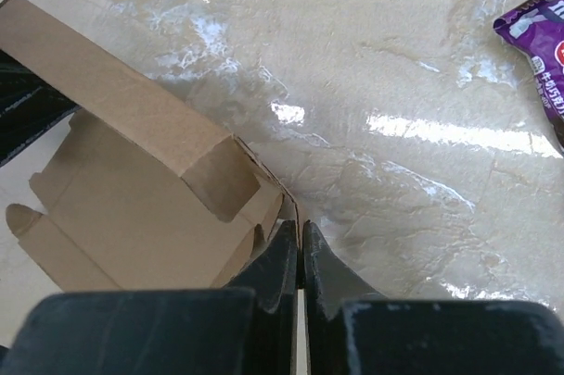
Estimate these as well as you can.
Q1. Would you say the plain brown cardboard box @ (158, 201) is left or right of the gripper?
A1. Left

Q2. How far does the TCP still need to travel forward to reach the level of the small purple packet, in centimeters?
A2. Approx. 7.2 cm

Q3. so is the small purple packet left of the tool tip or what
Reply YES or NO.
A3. NO

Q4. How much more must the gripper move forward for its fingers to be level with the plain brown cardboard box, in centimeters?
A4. Approx. 5.5 cm

